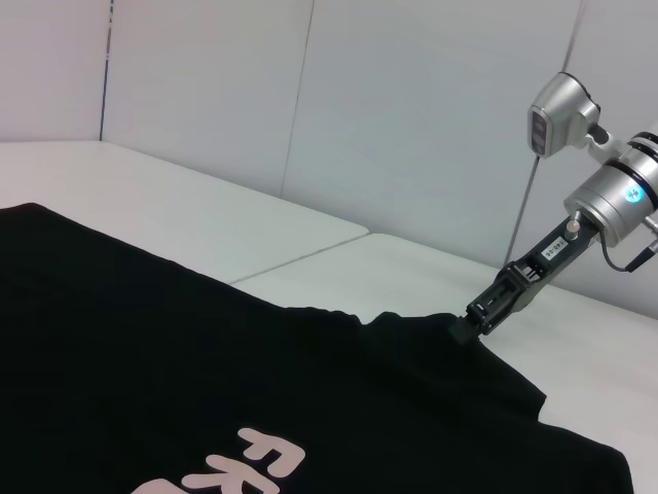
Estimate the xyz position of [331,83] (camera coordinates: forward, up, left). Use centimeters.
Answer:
(86.6, 22.9, -1.3)

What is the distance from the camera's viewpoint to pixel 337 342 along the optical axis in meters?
0.51

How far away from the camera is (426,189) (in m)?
0.85

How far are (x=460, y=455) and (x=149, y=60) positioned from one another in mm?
803

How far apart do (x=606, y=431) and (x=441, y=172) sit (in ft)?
1.43

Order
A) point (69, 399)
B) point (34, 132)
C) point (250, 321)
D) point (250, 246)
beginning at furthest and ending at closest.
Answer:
point (34, 132) → point (250, 246) → point (250, 321) → point (69, 399)

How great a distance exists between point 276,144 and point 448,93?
26.3 centimetres

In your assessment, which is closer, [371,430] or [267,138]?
[371,430]

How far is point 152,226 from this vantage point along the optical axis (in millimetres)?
712

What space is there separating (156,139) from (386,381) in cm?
68.4

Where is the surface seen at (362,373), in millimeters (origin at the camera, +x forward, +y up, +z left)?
(473, -93, -31)

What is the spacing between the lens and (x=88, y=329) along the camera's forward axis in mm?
468

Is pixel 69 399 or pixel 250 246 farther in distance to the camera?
pixel 250 246

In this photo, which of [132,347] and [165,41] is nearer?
[132,347]

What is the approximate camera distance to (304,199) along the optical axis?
0.93 m

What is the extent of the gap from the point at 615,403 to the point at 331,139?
1.692ft

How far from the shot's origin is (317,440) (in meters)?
0.39

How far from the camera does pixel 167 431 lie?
372mm

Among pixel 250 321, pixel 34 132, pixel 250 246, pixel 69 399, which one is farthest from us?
pixel 34 132

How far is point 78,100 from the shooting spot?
99.3cm

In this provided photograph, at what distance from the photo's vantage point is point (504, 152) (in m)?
0.79

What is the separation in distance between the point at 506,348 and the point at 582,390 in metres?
0.08

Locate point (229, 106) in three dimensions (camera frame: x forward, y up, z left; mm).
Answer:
(942, 215, 138)
